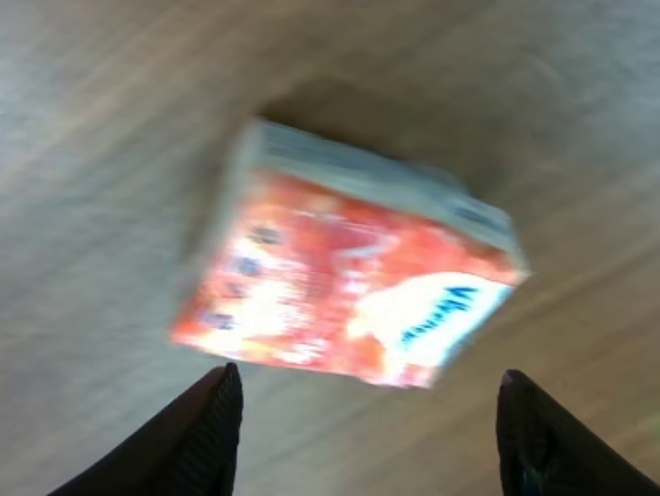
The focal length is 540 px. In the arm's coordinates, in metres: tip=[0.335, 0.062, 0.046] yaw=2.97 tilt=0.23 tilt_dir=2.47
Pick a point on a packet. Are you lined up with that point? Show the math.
Packet: at (361, 262)
Spot straight below the gripper: (343, 292)
Offset right in the picture ≈ 0.004 m
Offset up in the picture ≈ 0.008 m
Picture right, in the arm's axes = (cos(yaw), sin(yaw)) = (cos(2.97), sin(2.97)) = (-0.985, 0.171)
Picture up, in the arm's axes = (-sin(yaw), cos(yaw)) = (-0.171, -0.985)
Move = offset right * picture right + offset up * picture up = 0.004 * (-0.985, 0.171) + 0.008 * (-0.171, -0.985) = (-0.005, -0.007) m
New position = tip + move = (0.335, 0.062) + (-0.005, -0.007) = (0.330, 0.055) m
Distance to move = sqrt((-0.005)^2 + (-0.007)^2) = 0.009 m
Lined up (within 0.02 m)? 0.009 < 0.02, so yes
